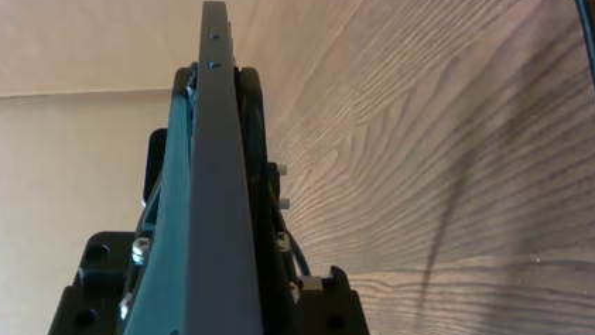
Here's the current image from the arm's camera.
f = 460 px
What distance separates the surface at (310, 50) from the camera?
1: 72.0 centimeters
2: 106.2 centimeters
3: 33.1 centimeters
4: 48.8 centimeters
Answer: 4
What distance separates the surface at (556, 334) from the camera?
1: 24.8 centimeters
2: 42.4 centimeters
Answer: 1
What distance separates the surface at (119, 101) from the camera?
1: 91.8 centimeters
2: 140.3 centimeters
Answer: 1
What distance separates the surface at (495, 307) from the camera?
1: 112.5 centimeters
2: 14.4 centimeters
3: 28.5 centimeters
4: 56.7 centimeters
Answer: 3
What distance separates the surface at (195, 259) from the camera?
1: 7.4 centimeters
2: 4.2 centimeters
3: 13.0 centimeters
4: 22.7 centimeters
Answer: 1
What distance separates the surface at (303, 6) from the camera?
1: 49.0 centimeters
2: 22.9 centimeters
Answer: 1
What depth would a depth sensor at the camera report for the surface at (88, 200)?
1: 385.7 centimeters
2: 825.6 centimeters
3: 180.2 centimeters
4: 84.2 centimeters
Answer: 4
